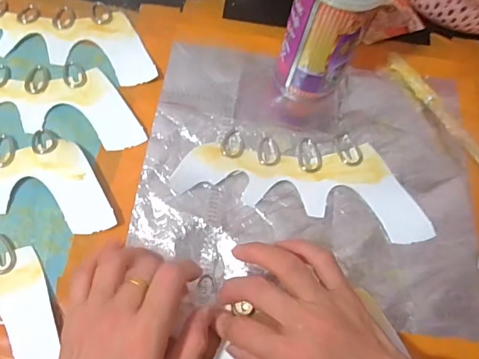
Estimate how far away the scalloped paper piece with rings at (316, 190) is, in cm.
38.9
